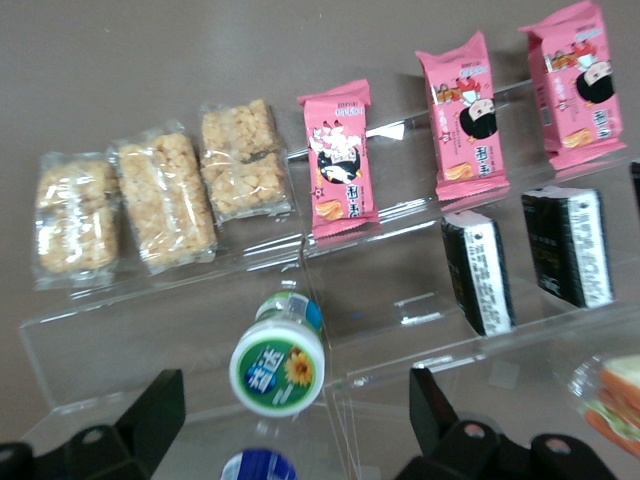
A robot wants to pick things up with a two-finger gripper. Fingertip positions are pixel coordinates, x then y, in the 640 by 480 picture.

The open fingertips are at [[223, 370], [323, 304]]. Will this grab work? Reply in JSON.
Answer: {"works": true}

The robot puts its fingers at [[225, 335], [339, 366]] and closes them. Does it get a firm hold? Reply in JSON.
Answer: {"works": true}

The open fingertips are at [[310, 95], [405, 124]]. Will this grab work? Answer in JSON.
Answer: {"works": false, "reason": "finger_hits_object"}

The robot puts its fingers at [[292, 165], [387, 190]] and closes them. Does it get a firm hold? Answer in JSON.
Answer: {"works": true}

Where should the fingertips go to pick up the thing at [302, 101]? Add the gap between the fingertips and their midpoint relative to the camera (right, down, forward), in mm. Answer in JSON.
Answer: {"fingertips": [[298, 168], [377, 161]], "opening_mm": 69, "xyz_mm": [12, -65, 333]}

